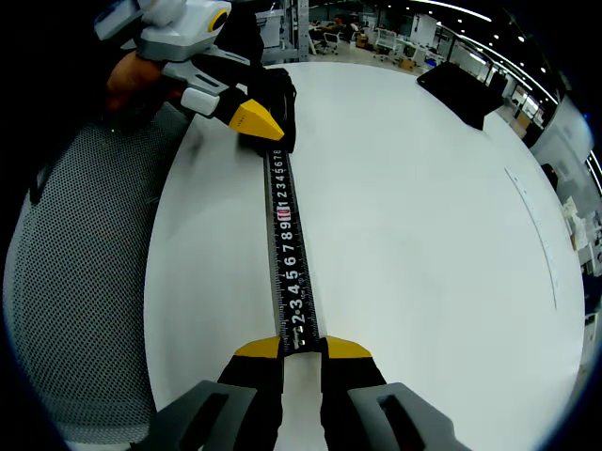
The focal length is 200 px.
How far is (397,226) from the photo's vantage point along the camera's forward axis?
158mm

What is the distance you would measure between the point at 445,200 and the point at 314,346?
0.625ft

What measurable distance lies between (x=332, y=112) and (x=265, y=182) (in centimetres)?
14.9

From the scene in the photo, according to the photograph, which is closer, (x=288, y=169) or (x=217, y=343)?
(x=217, y=343)

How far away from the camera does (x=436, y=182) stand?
18.1 centimetres

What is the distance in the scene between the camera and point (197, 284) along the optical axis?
0.14 metres

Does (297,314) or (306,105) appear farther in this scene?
(306,105)

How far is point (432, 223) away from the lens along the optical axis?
16.0cm

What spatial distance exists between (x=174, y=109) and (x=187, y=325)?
348 mm

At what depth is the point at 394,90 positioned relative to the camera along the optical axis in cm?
28.0

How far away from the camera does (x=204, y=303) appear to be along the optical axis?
0.433 ft

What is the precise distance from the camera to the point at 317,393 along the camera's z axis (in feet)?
0.35

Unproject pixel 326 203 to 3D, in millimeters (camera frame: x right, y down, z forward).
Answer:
(20, -29, 167)

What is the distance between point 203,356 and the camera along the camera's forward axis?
0.12m

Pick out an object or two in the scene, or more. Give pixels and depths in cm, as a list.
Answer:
- case [274, 95]: 16.4 cm
- numbered blade [287, 244]: 13.8 cm

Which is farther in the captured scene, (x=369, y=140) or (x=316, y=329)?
(x=369, y=140)

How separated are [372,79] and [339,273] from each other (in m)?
0.41

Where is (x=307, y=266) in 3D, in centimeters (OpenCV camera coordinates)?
(0.3, 1.9, 13.4)
